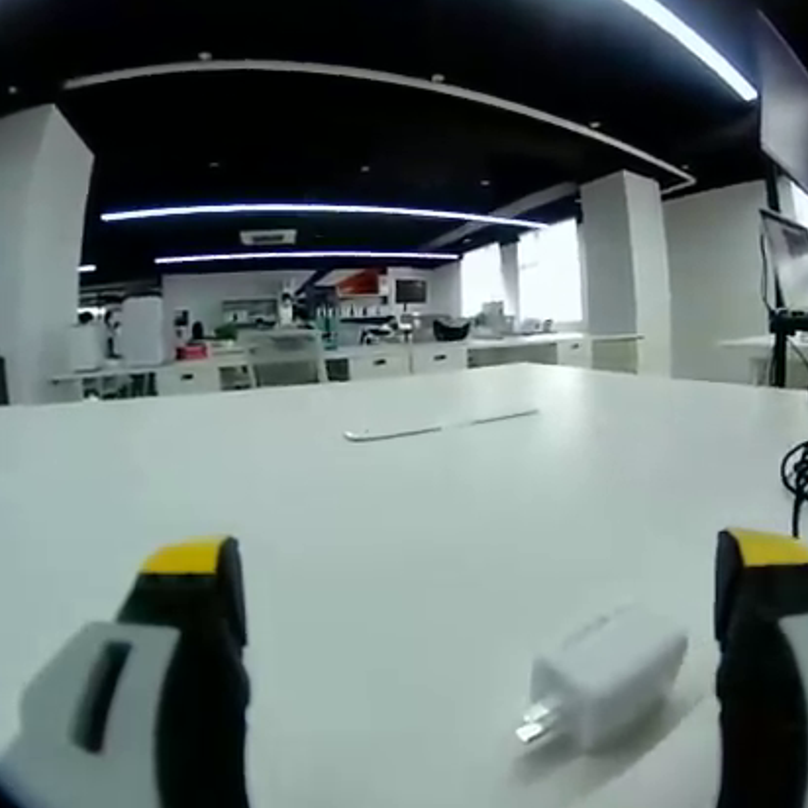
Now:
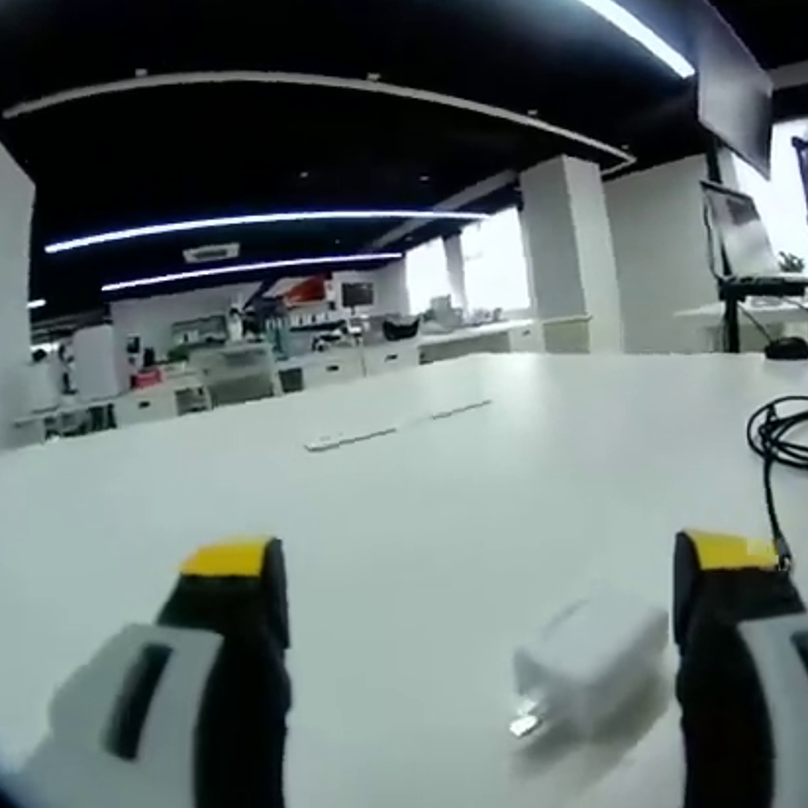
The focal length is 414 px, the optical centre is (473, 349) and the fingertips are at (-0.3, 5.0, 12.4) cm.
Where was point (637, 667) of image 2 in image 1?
[647, 689]
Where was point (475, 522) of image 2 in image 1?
[508, 530]
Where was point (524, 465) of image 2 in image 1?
[563, 479]
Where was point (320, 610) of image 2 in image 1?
[330, 604]
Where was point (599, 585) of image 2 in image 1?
[623, 603]
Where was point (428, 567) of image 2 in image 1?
[454, 569]
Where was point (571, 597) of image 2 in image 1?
[594, 612]
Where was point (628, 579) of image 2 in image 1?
[649, 601]
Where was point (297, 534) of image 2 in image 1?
[317, 524]
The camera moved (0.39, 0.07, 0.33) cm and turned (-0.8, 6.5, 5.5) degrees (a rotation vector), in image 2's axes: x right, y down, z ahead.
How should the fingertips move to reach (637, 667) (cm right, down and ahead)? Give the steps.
Same point in image 1: (647, 689)
Lens distortion: too large to triangulate
Depth by eye ≈ 9.8 cm
Right of the camera ≈ 5.4 cm
Down from the camera ≈ 10.5 cm
From the fingertips = (right, down, depth) − fingertips = (5.4, 10.5, 9.8) − (-0.3, 5.0, 12.4) = (5.7, 5.5, -2.6) cm
Between the fingers? no
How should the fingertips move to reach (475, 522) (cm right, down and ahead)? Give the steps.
Same point in image 1: (508, 530)
Lens distortion: small
Corrected for the turn = (508, 530) rotated by (0.8, -6.5, -5.5) degrees = (478, 520)
Disparity in x = 478 − 475 = 3 px, too small to triangulate
Depth by eye ≈ 27.5 cm
Right of the camera ≈ 0.1 cm
Down from the camera ≈ 12.3 cm
From the fingertips = (right, down, depth) − fingertips = (0.1, 12.3, 27.5) − (-0.3, 5.0, 12.4) = (0.4, 7.3, 15.1) cm
Between the fingers? no
